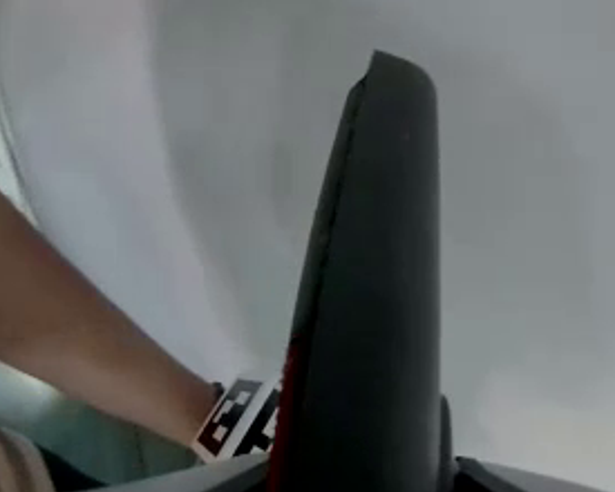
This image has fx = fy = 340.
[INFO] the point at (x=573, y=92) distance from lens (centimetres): 14.6
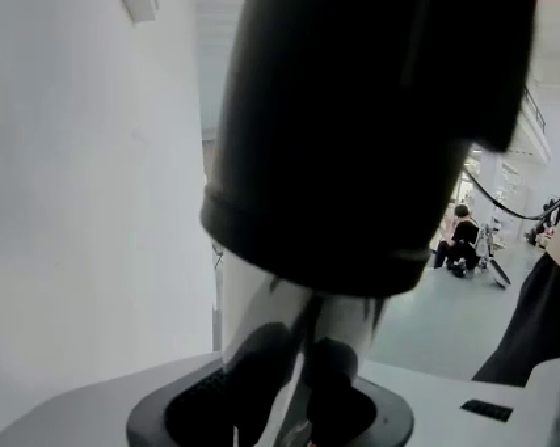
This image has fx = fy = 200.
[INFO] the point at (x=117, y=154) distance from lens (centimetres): 22.5
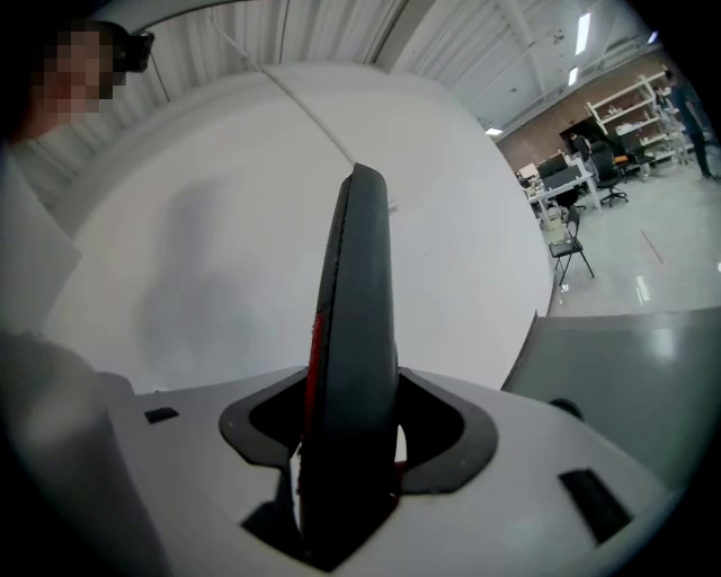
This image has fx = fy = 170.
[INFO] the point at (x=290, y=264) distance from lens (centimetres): 50.1
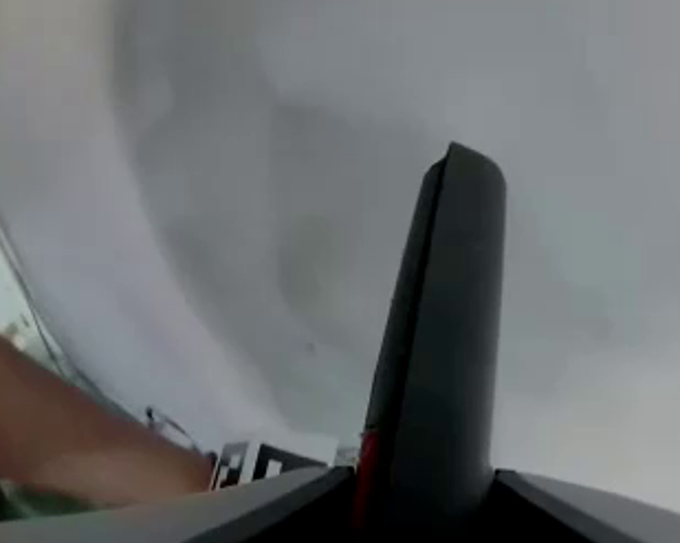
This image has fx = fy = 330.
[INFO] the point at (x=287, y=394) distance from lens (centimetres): 50.6
